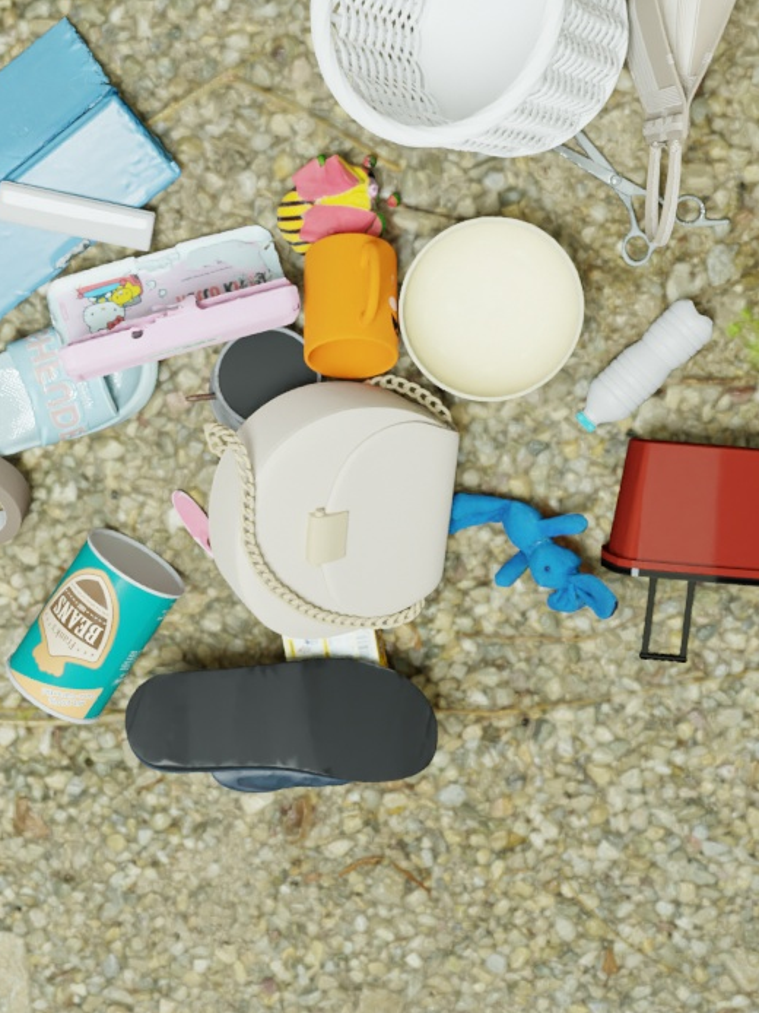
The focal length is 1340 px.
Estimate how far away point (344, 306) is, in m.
1.062
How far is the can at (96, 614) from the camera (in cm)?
119.8
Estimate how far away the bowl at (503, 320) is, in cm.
113.0
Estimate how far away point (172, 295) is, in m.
1.060
